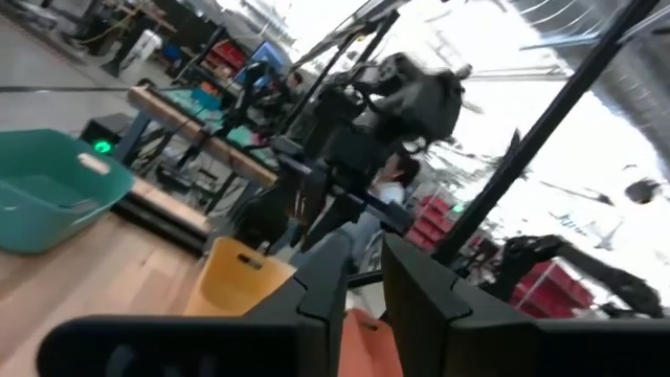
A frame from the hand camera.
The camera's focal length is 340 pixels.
Give an estimate of the distance between the surface at (513, 32) and the surface at (609, 31).
approximately 2.87 metres
Distance of the surface at (164, 217) relative to the surface at (623, 111)?
approximately 3.16 metres
Compute the depth of the surface at (126, 81) in camera coordinates.
approximately 4.38 metres
Checking: how far is the surface at (382, 155) from my camera right now?
approximately 0.36 metres
What's the depth to the surface at (513, 32)?
approximately 3.05 metres
Say which is more distant from the camera: the surface at (164, 217) or the surface at (623, 111).
the surface at (623, 111)
does the camera sit more than 4.7 metres from the surface at (200, 93)
no
How far away from the viewer does the surface at (609, 31) sit?
approximately 0.65 metres
